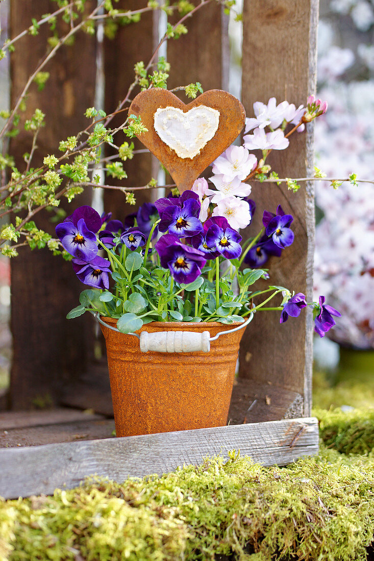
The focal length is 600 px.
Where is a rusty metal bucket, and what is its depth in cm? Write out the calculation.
Pixel: (170, 379)
Edge pixels: (110, 388), (234, 369)
Size in the image = √((234 − 110)² + (388 − 369)²) = 125 px
Physical size ≈ 11.6 cm
Distance from the camera = focal length × physical size ÷ size in the image = 600 × 11.6 ÷ 125 = 55.7 cm
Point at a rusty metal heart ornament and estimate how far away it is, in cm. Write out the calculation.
Pixel: (188, 130)
Edge pixels: (138, 134), (241, 130)
Size in the image = √((241 − 138)² + (134 − 130)²) = 103 px
Physical size ≈ 10.1 cm
Distance from the camera = focal length × physical size ÷ size in the image = 600 × 10.1 ÷ 103 = 58.8 cm
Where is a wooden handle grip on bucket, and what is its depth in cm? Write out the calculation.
Pixel: (175, 341)
Edge pixels: (140, 341), (210, 341)
Size in the image = 210 − 140 = 70 px
Physical size ≈ 6.0 cm
Distance from the camera = focal length × physical size ÷ size in the image = 600 × 6.0 ÷ 70 = 51.4 cm
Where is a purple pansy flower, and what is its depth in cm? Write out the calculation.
Pixel: (179, 258)
Edge pixels: (159, 239), (198, 275)
Size in the image = √((198 − 159)² + (275 − 239)²) = 53 px
Physical size ≈ 4.5 cm
Distance from the camera = focal length × physical size ÷ size in the image = 600 × 4.5 ÷ 53 = 50.9 cm
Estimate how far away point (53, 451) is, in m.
0.480
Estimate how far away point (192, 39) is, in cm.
77.6
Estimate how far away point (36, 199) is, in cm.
61.0
